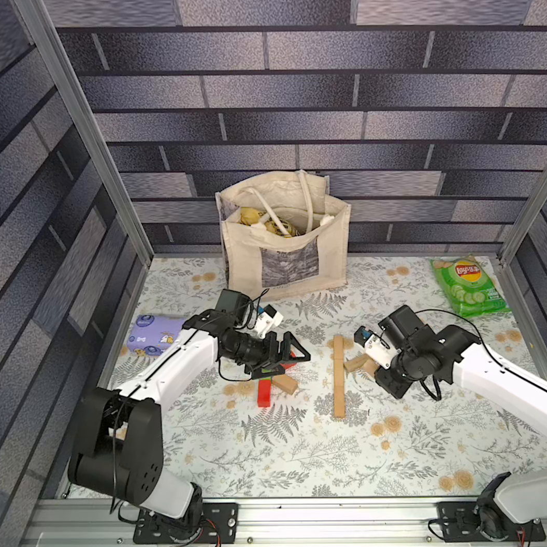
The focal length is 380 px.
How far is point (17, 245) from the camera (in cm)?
71.2
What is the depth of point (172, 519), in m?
0.63
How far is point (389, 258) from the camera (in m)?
1.24
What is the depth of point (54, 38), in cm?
77.3
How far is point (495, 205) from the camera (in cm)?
113.7
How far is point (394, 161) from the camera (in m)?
1.03
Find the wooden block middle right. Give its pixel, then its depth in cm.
(340, 392), 93.2 cm
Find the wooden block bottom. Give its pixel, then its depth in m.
(338, 372), 0.969 m
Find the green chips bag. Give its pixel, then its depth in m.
(465, 283), 1.078 m
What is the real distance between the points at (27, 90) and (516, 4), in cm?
98.8
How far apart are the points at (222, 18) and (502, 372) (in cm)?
83.9
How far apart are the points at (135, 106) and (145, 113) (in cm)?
2.4
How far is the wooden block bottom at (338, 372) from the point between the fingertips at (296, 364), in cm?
18.1
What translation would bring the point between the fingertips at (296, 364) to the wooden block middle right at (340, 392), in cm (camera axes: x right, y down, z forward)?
10.6, 8.9, 10.2
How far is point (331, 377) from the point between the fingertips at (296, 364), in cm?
16.7
